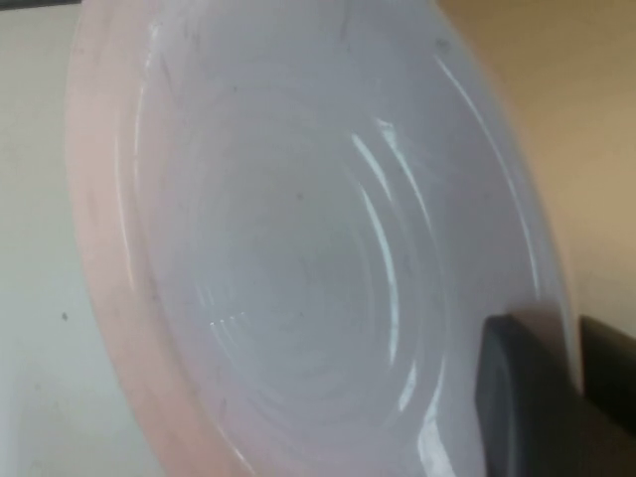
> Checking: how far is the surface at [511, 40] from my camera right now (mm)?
147
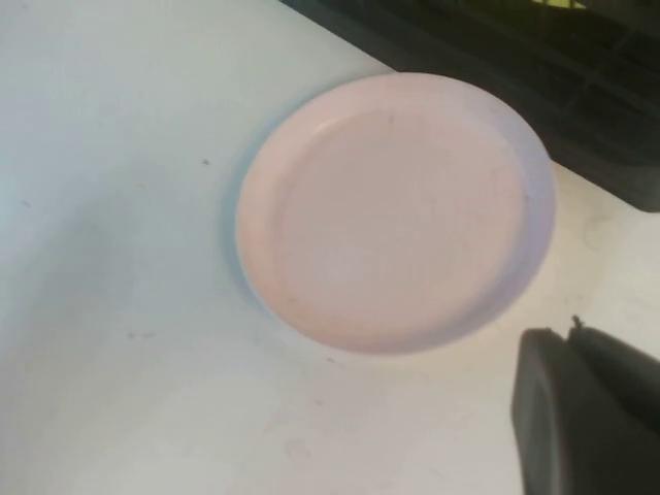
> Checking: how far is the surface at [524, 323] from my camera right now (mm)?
348
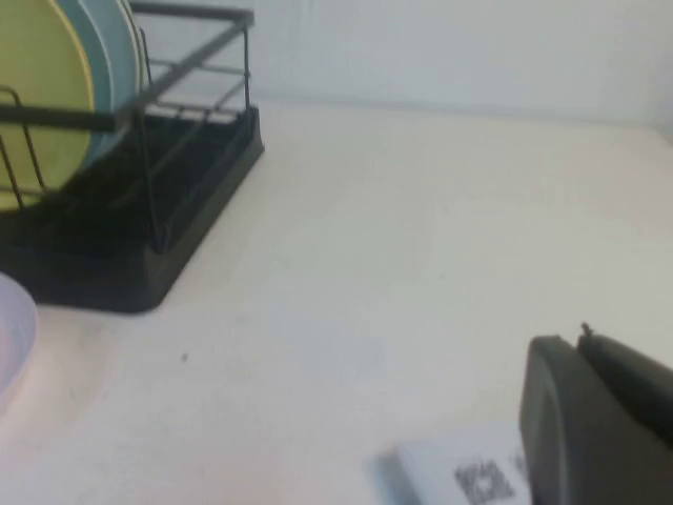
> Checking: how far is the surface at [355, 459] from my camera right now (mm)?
296
